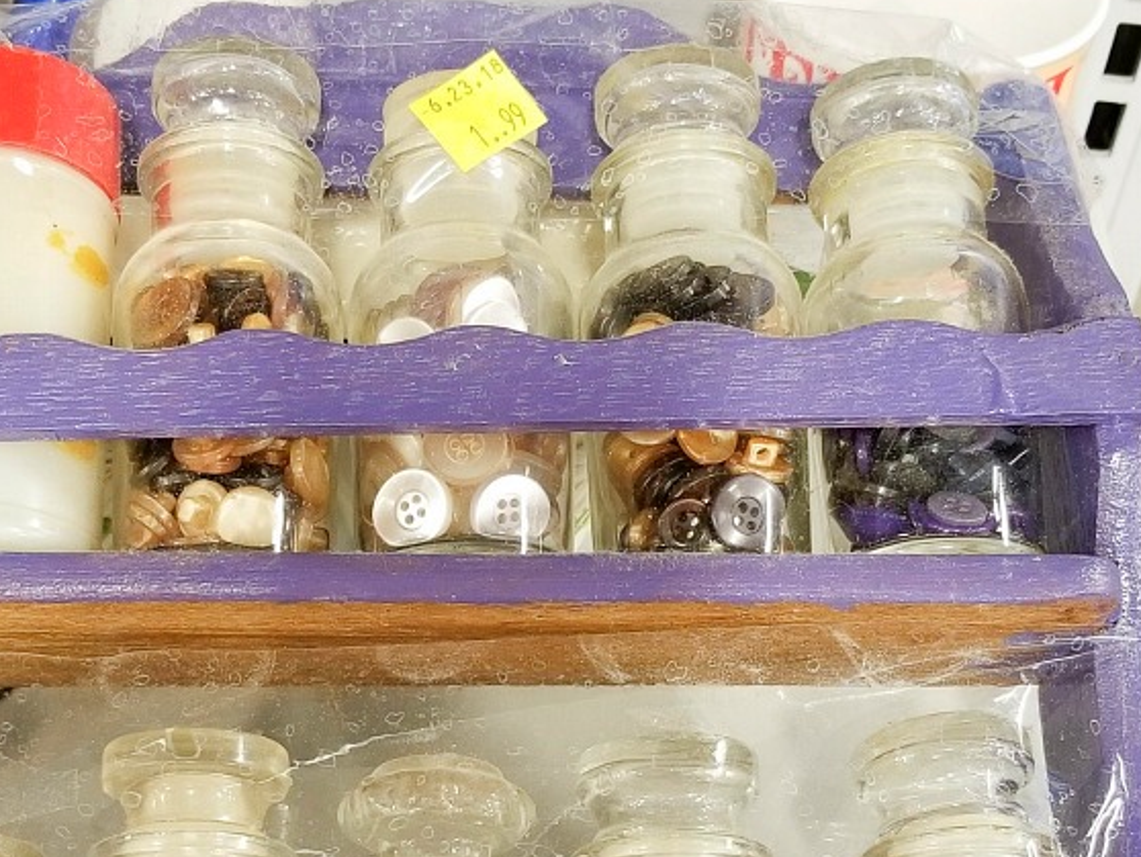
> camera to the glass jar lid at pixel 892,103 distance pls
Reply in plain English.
The range from the camera to the glass jar lid at pixel 892,103 is 471 millimetres.
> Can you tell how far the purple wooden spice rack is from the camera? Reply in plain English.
The distance from the camera to the purple wooden spice rack is 442 millimetres.
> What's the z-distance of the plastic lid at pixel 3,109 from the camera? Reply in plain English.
The distance from the camera to the plastic lid at pixel 3,109 comes out to 437 millimetres.
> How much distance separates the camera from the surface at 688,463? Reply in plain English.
In camera coordinates, the surface at 688,463 has a depth of 440 millimetres.
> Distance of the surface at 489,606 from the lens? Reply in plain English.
From where the picture was taken, the surface at 489,606 is about 423 millimetres away.
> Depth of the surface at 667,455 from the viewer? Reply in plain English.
Seen from the camera, the surface at 667,455 lies at a depth of 441 millimetres.
